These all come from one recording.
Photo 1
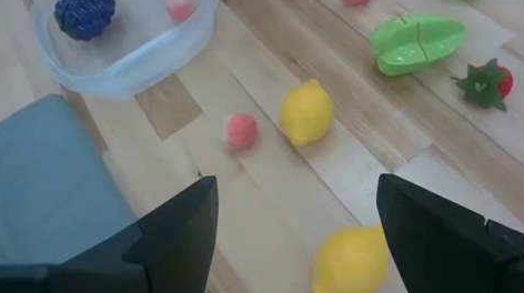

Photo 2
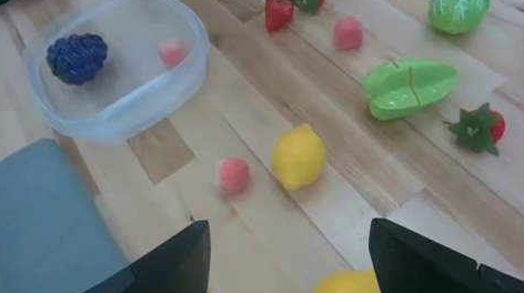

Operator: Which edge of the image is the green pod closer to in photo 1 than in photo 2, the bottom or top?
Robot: top
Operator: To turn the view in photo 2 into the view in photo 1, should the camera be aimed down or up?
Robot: down
